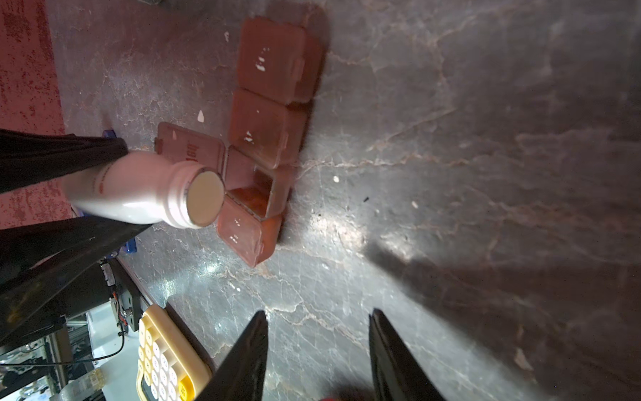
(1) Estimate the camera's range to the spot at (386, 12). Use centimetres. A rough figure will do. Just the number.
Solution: 9
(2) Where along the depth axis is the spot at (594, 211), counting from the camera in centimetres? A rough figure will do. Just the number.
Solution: 7
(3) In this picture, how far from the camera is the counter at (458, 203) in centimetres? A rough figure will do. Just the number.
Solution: 9
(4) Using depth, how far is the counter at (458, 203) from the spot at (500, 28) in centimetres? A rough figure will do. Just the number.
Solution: 5
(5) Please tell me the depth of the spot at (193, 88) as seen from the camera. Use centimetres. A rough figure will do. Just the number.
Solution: 18
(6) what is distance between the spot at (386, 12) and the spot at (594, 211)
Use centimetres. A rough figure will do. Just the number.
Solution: 9
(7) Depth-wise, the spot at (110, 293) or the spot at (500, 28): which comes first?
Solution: spot at (500, 28)
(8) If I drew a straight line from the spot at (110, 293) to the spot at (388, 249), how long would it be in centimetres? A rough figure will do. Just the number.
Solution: 46
